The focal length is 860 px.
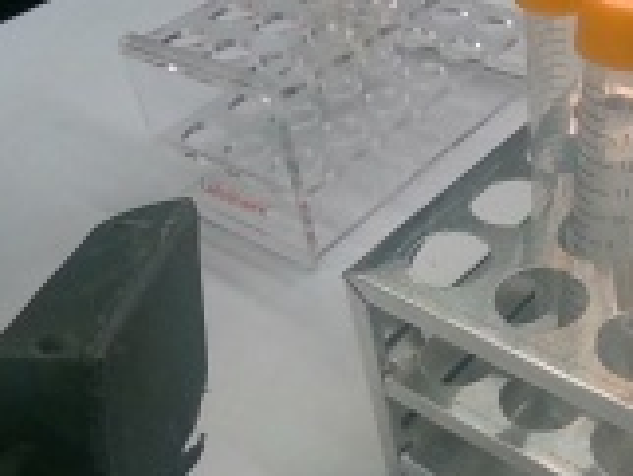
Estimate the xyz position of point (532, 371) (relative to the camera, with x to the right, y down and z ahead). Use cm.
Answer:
(4.2, 2.6, 16.0)

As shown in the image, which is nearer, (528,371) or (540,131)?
(528,371)

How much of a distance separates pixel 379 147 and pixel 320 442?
0.383 ft

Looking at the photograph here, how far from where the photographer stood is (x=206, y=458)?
0.248 m

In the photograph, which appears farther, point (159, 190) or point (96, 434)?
point (159, 190)

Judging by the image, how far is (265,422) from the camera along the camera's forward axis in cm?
25.4

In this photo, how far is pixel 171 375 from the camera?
9.0 centimetres

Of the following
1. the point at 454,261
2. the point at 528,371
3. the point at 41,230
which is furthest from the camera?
the point at 41,230

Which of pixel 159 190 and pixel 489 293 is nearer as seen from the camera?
pixel 489 293

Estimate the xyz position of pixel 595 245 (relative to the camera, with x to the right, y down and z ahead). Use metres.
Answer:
(0.058, 0.002, 0.174)

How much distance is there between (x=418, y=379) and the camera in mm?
199

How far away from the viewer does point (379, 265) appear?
7.42 inches

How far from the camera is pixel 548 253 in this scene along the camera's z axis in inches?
7.13

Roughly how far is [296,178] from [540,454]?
13.5 centimetres

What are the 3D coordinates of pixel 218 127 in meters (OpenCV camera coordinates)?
(-0.033, -0.038, 0.302)

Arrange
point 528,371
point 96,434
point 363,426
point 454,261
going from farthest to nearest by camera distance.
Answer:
point 363,426 → point 454,261 → point 528,371 → point 96,434

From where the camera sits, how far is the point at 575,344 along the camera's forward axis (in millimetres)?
160

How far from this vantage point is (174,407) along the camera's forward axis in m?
0.091

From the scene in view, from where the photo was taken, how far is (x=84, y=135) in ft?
1.361

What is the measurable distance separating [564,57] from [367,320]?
0.072 metres

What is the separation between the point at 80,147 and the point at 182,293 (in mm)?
329

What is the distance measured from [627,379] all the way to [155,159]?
0.901 feet

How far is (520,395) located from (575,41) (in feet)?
0.256
